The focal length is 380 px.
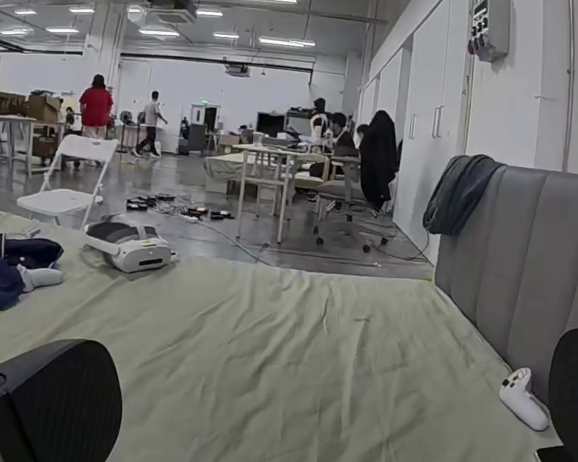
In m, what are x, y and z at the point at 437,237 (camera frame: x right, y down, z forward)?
(1.149, 0.075, 2.848)

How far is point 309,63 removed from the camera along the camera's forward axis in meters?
5.695

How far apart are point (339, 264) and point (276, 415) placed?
2325 millimetres

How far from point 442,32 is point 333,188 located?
1.759m

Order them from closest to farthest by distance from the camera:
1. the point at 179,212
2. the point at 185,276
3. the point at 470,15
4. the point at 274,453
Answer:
the point at 274,453
the point at 185,276
the point at 470,15
the point at 179,212

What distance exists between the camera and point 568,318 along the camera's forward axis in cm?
47.8

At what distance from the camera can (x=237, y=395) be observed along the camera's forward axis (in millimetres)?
545

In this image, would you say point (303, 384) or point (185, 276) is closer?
point (303, 384)

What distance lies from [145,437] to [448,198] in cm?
81.9

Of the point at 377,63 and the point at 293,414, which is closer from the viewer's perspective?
the point at 293,414

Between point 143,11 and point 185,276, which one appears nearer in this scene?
point 185,276

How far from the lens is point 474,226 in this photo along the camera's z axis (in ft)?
2.769

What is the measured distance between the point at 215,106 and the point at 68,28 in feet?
10.778

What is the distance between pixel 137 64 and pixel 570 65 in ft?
20.529

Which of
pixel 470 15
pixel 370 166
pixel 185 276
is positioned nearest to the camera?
pixel 185 276

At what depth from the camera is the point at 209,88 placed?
5.775m

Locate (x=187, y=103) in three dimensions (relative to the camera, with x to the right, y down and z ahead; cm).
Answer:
(-168.5, -200.1, 584.3)

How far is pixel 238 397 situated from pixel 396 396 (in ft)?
0.790

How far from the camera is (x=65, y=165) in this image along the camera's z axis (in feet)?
17.622

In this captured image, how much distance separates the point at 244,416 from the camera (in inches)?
19.82

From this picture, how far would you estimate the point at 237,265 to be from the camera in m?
1.135

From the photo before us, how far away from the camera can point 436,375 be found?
2.050 feet

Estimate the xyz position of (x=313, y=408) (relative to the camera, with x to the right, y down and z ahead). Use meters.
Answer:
(0.030, 0.264, 0.533)
